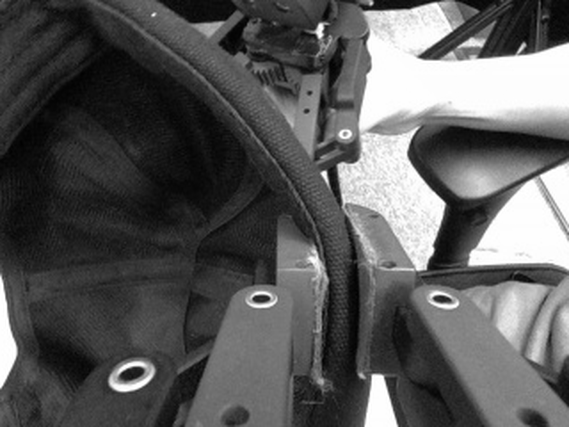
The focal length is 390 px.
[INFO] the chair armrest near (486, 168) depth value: 326 mm
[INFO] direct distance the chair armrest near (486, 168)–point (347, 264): 293 mm
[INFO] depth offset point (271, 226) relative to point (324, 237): 84 mm
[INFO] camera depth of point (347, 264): 85 mm
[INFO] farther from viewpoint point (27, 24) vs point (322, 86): point (322, 86)
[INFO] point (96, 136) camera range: 163 mm
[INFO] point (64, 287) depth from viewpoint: 178 mm
